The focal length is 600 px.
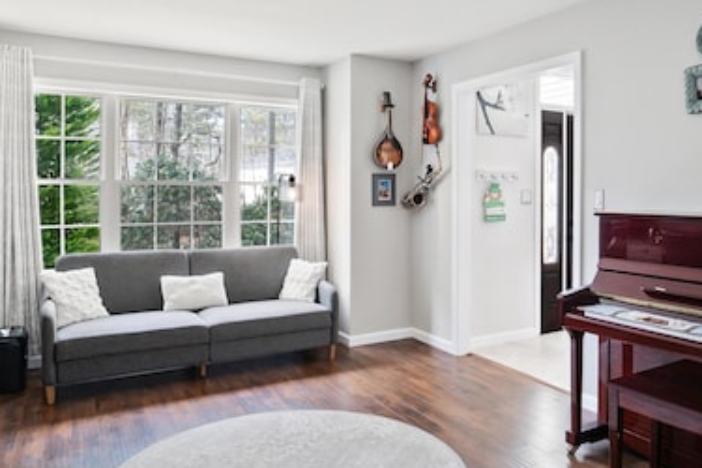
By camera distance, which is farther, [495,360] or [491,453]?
[495,360]

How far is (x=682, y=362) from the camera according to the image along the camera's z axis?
2.80m

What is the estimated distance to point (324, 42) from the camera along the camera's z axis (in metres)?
4.86

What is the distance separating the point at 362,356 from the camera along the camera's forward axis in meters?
5.14

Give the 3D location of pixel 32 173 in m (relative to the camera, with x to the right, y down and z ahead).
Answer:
(-2.34, -0.46, 4.74)

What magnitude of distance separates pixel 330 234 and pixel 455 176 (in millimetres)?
1402

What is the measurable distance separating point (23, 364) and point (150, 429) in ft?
4.40

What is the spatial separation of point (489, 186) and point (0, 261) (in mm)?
3823

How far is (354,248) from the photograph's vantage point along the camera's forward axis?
540 cm

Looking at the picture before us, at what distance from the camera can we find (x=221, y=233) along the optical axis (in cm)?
566

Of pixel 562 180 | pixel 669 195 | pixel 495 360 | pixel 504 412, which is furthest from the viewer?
pixel 562 180

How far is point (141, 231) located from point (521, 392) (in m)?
3.43

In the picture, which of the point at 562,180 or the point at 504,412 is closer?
the point at 504,412

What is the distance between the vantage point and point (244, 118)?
18.7 ft

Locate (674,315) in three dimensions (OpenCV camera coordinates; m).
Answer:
(1.50, 0.38, 2.66)

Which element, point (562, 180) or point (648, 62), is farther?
point (562, 180)

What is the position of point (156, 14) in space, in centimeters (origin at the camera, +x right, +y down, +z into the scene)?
(-131, -151, 423)

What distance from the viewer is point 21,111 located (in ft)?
15.4

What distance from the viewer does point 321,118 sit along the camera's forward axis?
573 cm

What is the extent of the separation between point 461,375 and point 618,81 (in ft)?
7.81

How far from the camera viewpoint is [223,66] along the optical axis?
5487 mm

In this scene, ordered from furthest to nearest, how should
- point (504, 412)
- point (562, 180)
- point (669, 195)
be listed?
point (562, 180) → point (504, 412) → point (669, 195)

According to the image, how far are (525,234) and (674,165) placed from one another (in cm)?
238
